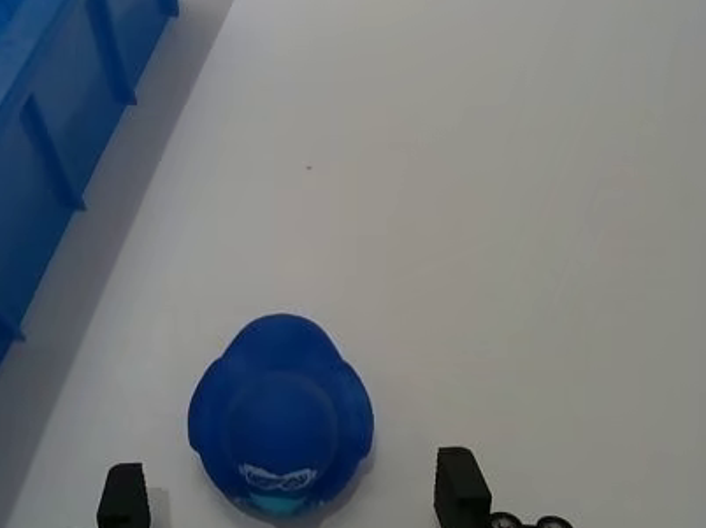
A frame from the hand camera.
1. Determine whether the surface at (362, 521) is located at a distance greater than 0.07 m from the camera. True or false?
true
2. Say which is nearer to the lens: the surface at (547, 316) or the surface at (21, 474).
I'd say the surface at (21, 474).
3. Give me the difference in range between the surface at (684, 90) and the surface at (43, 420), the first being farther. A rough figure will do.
Looks like 0.09 m.
